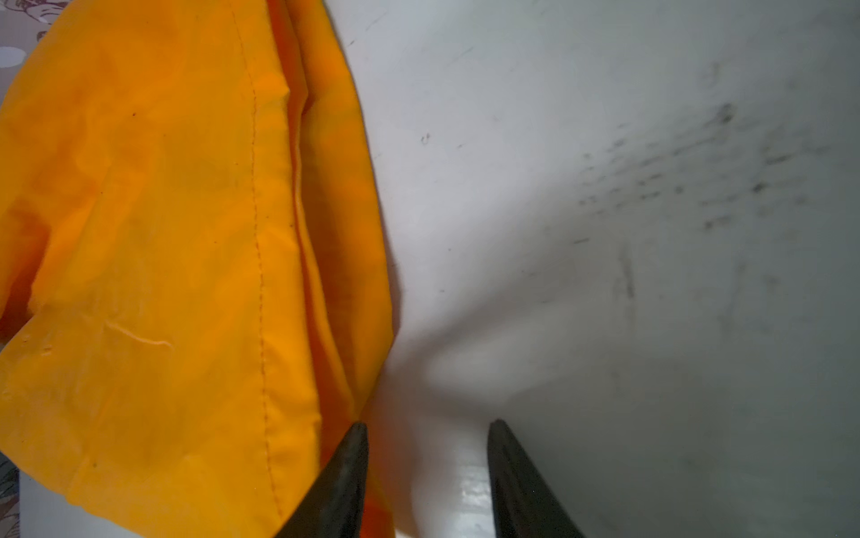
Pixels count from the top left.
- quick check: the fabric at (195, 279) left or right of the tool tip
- Left.
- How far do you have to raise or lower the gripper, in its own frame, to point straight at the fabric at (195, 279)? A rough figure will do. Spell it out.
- Two centimetres up.
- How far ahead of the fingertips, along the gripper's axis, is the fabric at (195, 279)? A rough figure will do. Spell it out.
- Six centimetres.
